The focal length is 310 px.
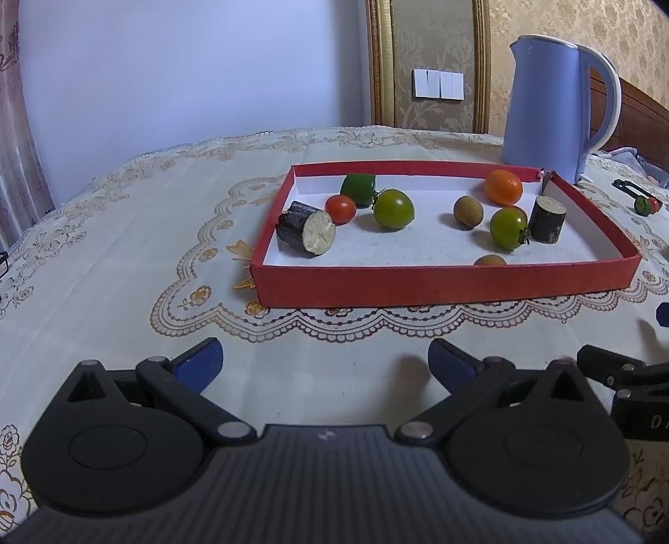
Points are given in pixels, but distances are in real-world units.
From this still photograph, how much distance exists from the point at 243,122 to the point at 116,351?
0.869 metres

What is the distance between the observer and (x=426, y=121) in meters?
0.857

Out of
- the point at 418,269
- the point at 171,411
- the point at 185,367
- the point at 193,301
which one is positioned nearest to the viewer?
the point at 171,411

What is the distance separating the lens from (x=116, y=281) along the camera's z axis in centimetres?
23.3

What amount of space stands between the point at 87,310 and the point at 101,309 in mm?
19

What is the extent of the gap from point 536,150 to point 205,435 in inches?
20.17

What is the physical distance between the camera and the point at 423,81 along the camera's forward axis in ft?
2.554

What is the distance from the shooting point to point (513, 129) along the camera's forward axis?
1.318 ft

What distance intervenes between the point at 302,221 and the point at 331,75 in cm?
81.6

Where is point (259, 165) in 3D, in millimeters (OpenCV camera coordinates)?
(-102, -153, 451)

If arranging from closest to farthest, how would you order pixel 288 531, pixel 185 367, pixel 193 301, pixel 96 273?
pixel 288 531
pixel 185 367
pixel 193 301
pixel 96 273

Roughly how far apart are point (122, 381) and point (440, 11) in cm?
106.3

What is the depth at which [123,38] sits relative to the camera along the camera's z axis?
624mm

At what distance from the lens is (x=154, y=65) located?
2.324 ft

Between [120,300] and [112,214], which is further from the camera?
[112,214]

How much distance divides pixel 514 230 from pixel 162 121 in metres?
0.996

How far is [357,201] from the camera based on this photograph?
0.289 m

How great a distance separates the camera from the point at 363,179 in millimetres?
289

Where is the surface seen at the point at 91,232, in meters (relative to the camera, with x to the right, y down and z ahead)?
(-0.313, -0.045, 0.328)

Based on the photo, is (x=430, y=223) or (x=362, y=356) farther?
(x=430, y=223)

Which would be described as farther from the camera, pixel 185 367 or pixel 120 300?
pixel 120 300

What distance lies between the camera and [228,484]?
45 millimetres

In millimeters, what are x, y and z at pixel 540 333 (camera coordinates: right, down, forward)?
(136, 43, 162)
